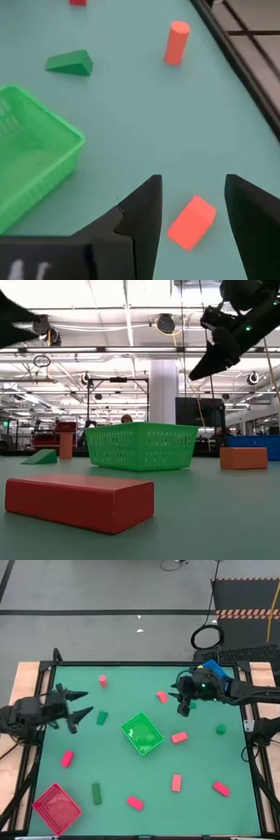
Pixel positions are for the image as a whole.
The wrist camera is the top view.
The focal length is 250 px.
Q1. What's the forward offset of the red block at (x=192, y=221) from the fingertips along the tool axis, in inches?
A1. 4.4

